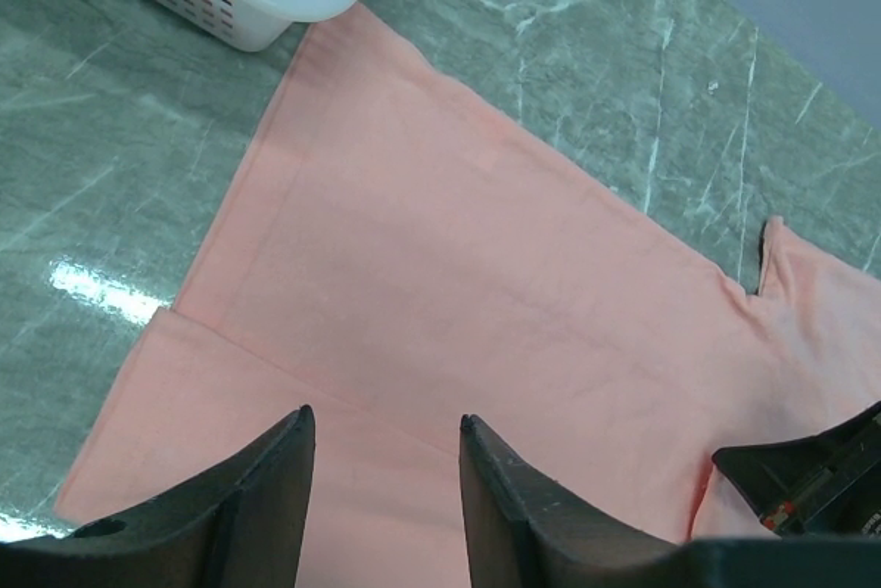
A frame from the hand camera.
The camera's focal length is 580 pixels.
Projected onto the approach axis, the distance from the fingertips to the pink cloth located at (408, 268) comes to 196 millimetres.
